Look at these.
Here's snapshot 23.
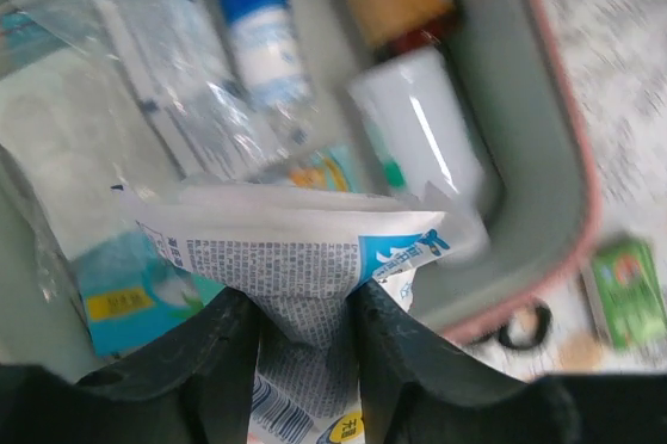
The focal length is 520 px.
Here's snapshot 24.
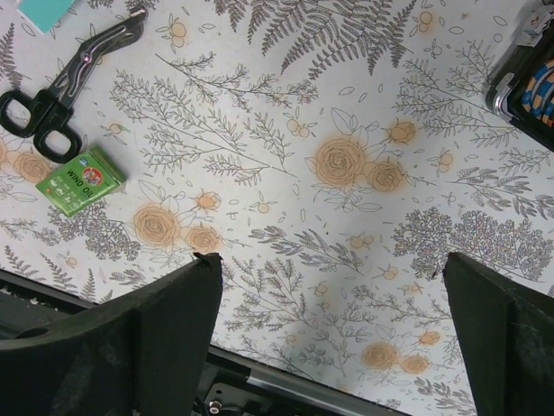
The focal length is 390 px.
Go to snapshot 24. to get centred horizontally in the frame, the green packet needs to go right.
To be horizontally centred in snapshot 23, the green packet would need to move left.
